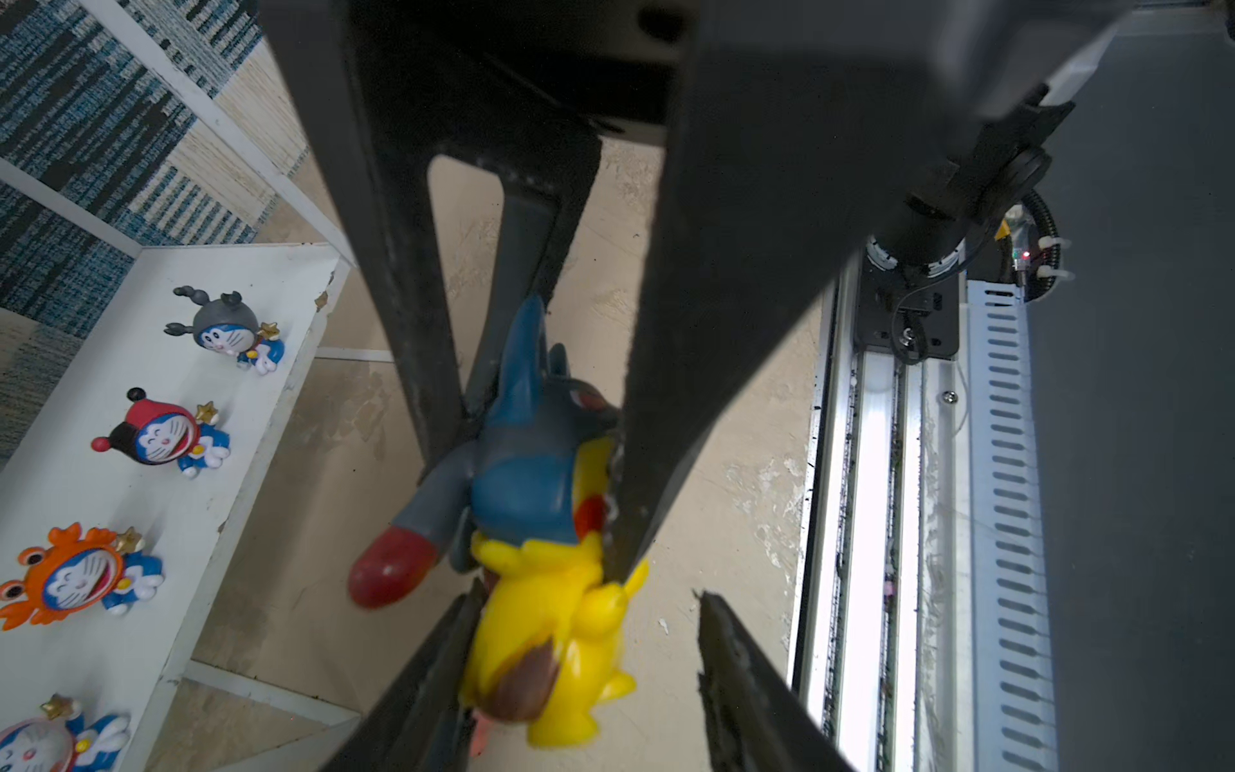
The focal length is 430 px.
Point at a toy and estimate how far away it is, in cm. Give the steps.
Position in the image: (225, 328)
Opposite edges: (215, 350), (240, 295)
Span in the image = sqrt((240 - 215)^2 + (350 - 295)^2) = 60 px
True span: about 3.1 cm
Depth = focal length * true span / span in the image = 430 * 3.1 / 60 = 22.2 cm
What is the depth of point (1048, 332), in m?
0.328
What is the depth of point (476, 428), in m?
0.089
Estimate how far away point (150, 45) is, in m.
0.183
